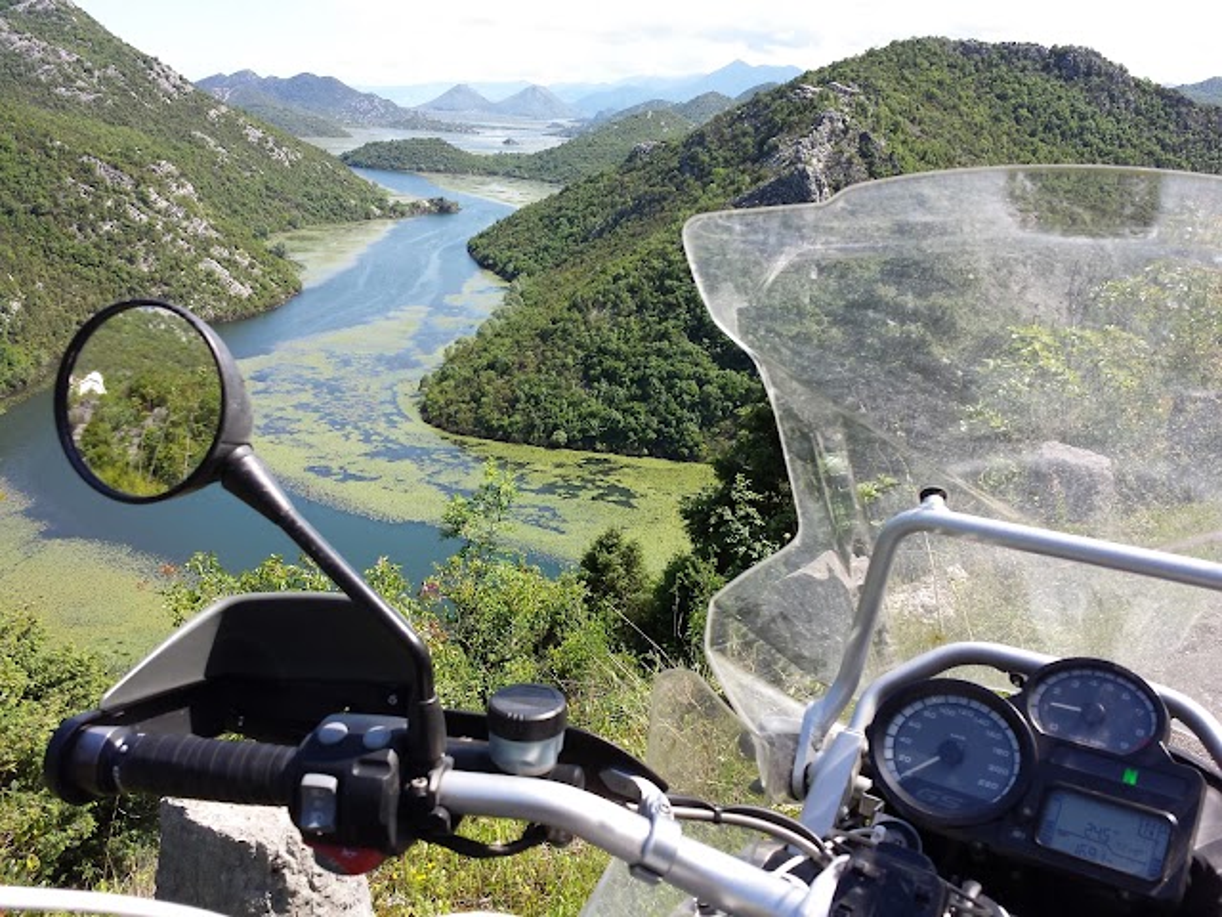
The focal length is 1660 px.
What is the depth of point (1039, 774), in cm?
108.1
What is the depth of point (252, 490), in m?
0.861
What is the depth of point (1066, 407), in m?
1.312
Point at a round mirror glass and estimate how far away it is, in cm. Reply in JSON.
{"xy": [142, 402], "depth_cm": 99.0}
